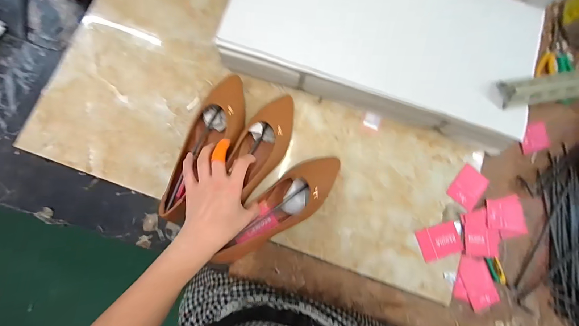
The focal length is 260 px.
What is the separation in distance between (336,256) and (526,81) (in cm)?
42.4

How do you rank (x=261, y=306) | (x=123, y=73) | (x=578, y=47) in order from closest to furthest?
(x=261, y=306) → (x=123, y=73) → (x=578, y=47)

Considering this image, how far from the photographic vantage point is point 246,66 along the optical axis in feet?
1.539

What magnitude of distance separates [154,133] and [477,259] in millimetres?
630

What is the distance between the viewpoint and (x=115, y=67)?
481mm

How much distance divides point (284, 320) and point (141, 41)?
0.539 metres

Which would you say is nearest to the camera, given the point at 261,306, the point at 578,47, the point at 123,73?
the point at 261,306

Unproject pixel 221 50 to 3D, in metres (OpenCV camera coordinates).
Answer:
(-0.116, -0.192, 0.449)

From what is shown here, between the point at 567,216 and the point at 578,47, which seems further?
the point at 578,47

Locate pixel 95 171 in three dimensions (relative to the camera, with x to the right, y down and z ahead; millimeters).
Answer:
(-338, 14, 459)

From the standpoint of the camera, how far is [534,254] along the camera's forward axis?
49.2cm

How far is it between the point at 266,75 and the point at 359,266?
0.375 m

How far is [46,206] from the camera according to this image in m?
0.453

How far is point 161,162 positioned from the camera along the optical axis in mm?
472

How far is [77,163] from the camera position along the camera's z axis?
0.450 m

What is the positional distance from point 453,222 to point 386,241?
127 millimetres

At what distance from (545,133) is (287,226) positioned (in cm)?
56.0

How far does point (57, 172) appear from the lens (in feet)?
1.497

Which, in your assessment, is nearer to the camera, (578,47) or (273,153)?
(273,153)

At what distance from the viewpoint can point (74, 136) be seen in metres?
0.460

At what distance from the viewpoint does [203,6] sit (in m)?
0.515

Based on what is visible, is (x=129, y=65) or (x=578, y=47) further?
(x=578, y=47)

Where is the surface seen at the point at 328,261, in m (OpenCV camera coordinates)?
(0.068, 0.172, 0.459)
